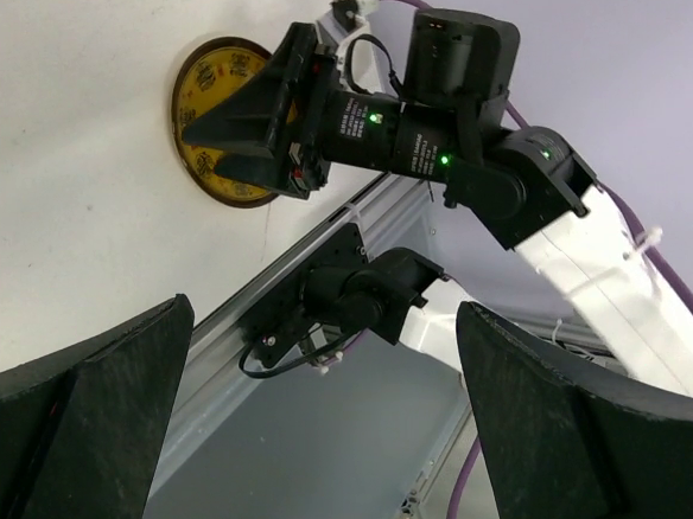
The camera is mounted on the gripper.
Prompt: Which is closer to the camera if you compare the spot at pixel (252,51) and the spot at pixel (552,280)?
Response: the spot at pixel (552,280)

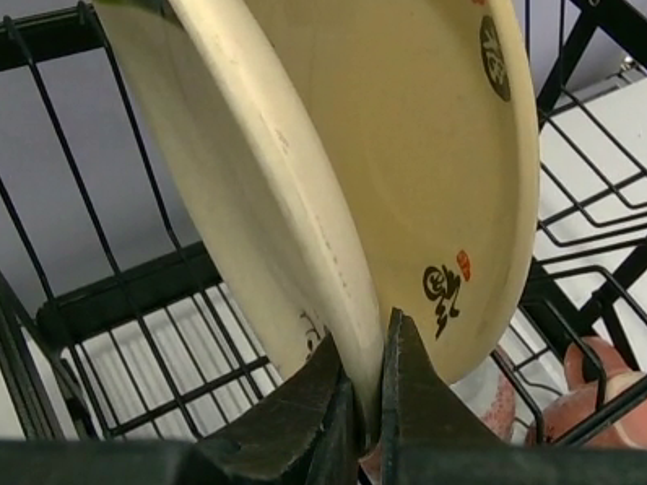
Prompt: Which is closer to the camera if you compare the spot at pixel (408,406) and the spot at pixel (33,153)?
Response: the spot at pixel (408,406)

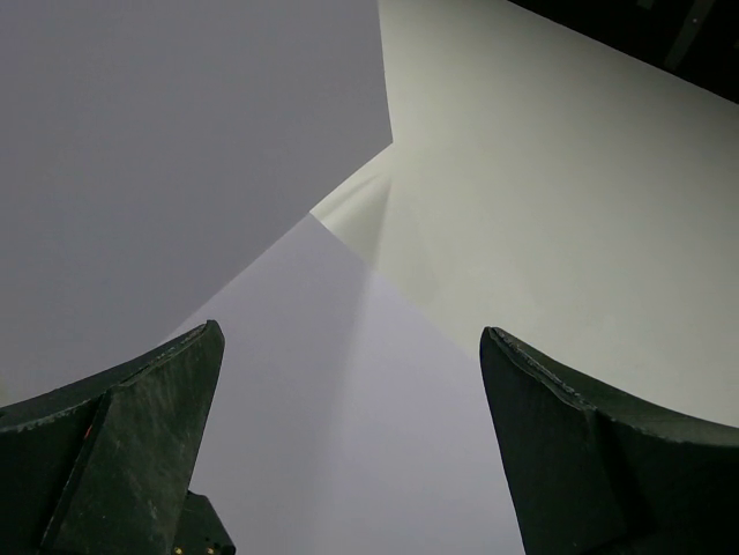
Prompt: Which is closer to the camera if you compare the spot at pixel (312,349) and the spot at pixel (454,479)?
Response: the spot at pixel (454,479)

